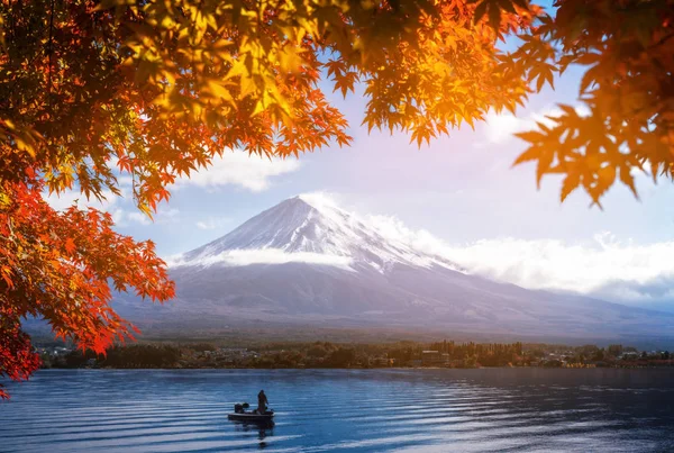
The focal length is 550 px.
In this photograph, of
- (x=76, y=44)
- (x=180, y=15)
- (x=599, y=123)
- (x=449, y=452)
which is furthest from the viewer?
(x=449, y=452)

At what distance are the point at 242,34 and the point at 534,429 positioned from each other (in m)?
79.9

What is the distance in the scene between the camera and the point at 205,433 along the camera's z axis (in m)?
64.4

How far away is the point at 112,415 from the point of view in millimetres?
78125

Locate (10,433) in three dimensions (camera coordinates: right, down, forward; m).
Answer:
(-38.51, 24.39, 64.81)

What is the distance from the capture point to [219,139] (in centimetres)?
795

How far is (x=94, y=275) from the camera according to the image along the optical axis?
32.9 feet

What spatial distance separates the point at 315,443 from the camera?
59281 millimetres

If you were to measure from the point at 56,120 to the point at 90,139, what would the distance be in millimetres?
407

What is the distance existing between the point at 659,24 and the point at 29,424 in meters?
84.3

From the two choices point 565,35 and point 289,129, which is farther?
point 289,129

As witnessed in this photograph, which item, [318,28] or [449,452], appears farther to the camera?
[449,452]

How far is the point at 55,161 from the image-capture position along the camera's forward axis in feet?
20.9

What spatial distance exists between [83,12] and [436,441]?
65175 millimetres

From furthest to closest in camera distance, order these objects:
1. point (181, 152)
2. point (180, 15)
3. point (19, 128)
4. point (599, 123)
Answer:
1. point (181, 152)
2. point (19, 128)
3. point (180, 15)
4. point (599, 123)

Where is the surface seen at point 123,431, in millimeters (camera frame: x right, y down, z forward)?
(-25057, 23939, 64312)

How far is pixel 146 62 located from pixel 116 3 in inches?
17.5

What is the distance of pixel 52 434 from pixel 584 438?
63.6 metres

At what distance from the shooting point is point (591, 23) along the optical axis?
3.38 metres

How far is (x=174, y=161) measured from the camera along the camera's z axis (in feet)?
26.5

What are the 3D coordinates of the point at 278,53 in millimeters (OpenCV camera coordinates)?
(-411, -1205, 3826)

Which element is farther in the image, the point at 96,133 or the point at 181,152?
the point at 181,152

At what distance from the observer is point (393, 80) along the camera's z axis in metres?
6.61
